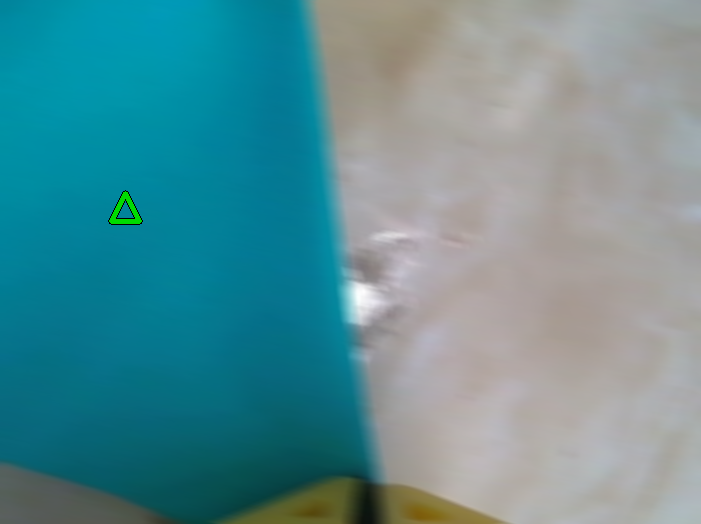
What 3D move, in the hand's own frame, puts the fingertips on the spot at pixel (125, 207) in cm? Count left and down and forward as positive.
[3.1, -5.1, 0.0]
